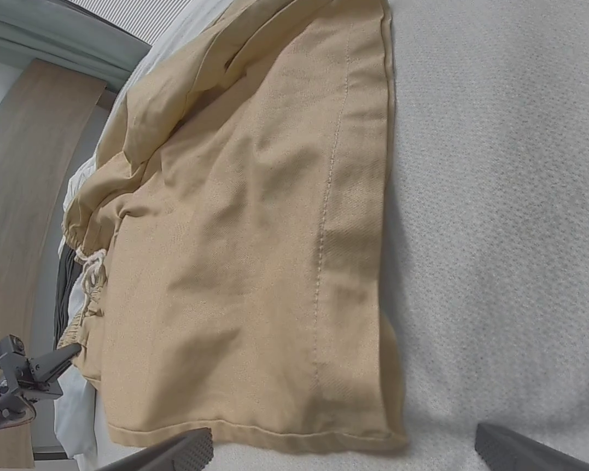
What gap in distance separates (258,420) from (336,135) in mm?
117

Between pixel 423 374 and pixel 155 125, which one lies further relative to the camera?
pixel 155 125

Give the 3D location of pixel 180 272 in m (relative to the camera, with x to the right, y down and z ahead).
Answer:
(-0.056, 0.017, 0.136)

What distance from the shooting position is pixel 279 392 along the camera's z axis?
9.5cm

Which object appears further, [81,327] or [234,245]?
[81,327]

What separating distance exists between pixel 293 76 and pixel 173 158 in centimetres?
12.2

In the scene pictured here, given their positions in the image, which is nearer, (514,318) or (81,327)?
(514,318)

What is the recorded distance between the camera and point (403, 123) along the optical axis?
0.10 meters

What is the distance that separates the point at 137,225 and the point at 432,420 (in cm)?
23.9

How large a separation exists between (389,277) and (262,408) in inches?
2.87

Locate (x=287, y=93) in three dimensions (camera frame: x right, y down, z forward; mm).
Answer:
(-5, -68, 134)

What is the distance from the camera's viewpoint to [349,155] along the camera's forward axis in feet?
0.33

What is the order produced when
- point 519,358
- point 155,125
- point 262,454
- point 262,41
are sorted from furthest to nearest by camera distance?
point 155,125, point 262,41, point 262,454, point 519,358

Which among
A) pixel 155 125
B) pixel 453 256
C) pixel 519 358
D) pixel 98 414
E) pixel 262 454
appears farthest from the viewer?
pixel 98 414

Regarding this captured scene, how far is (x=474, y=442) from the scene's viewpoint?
5.1cm

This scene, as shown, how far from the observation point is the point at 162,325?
132mm

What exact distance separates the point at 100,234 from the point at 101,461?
0.30 meters

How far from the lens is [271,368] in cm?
10.2

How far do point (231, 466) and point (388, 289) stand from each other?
0.385ft

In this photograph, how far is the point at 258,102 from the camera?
0.457ft

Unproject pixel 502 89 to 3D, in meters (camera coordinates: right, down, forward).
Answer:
(0.065, -0.052, 0.074)

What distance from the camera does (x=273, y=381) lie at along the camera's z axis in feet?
0.32

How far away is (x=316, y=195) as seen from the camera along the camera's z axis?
101mm
